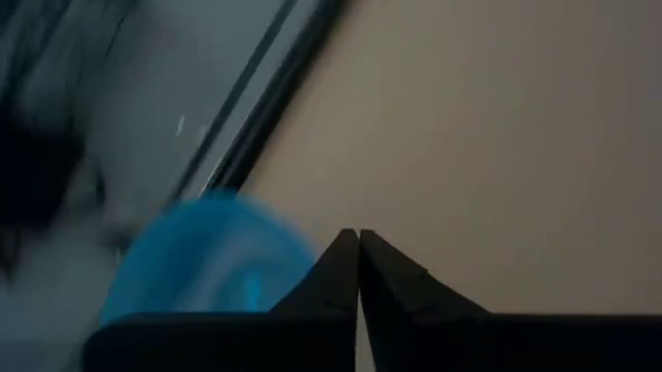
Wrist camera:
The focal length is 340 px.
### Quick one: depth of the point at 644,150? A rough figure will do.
185 millimetres.

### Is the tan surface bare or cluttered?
Mostly bare

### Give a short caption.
A dark gripper in front of a blue object by a tan surface.

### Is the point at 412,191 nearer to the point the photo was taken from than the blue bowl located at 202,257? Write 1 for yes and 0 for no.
1

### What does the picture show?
A dim, blurry view from a gripper, with its dark fingers at the bottom, a round blue object partly hidden behind them, and a plain tan surface with a dark edge.

